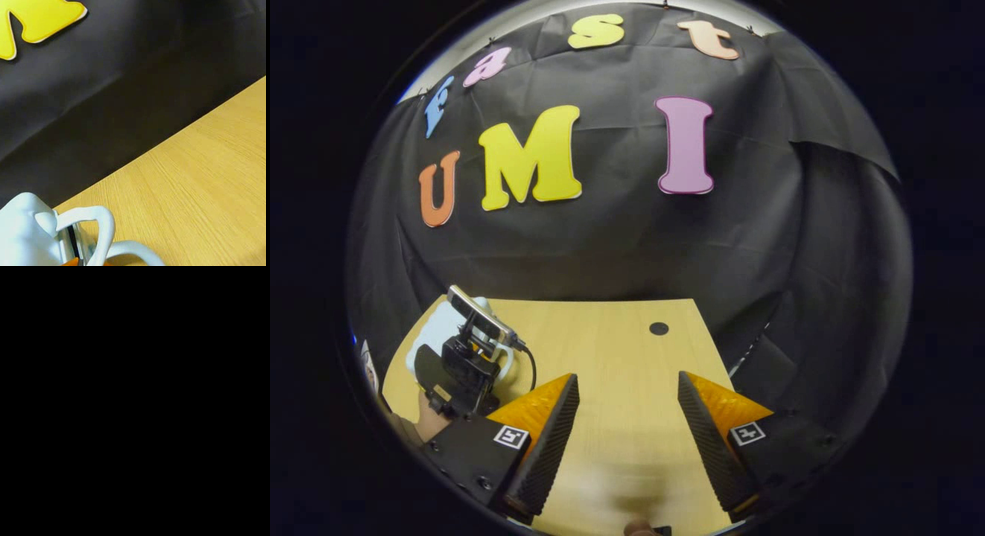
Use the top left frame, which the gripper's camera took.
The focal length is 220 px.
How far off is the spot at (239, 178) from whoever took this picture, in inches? About 11.3 in.
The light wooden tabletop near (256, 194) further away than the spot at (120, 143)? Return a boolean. False
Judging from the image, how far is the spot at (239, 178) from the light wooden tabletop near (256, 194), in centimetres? About 4.6 cm.
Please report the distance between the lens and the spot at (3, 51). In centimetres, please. About 35.8 cm.
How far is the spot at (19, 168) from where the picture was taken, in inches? About 16.5 in.
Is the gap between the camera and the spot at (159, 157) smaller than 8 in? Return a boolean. False
